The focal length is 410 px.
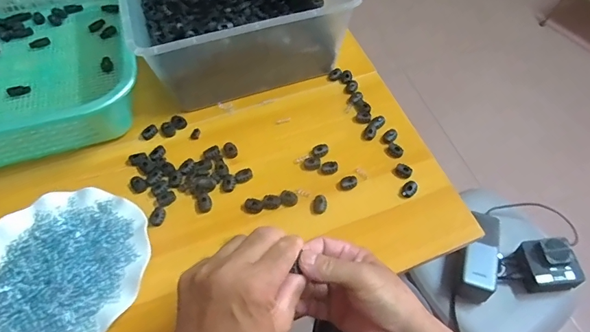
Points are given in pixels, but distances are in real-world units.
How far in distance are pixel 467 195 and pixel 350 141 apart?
38.5 cm

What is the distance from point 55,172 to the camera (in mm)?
561

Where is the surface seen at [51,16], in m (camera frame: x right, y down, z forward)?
(-0.408, -0.256, 0.709)

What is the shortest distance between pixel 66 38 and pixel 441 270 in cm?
71.3

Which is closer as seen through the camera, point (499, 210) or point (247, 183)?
point (247, 183)

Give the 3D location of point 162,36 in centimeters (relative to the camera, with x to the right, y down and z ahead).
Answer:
(-18.1, -18.0, 56.8)

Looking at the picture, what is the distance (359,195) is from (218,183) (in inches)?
7.12

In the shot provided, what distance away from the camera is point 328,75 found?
0.623m

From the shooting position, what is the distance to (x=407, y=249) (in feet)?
1.869

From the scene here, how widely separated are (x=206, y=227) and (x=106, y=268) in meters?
0.109

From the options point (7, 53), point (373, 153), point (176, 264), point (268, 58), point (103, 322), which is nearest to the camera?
point (103, 322)

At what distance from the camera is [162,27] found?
0.572m

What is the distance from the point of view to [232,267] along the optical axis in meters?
0.319

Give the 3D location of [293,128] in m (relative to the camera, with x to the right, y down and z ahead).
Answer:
(0.000, -0.055, 0.577)

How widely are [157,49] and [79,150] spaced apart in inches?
7.78

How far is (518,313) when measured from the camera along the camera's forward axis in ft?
2.081

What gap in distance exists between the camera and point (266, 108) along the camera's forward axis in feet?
1.962

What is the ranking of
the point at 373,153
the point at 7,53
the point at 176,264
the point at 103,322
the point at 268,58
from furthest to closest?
the point at 7,53 → the point at 268,58 → the point at 373,153 → the point at 176,264 → the point at 103,322

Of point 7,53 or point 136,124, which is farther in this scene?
point 7,53

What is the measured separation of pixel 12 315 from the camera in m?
0.438

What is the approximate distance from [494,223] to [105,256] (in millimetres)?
569

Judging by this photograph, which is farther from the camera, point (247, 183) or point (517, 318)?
point (517, 318)

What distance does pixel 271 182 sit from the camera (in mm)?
533
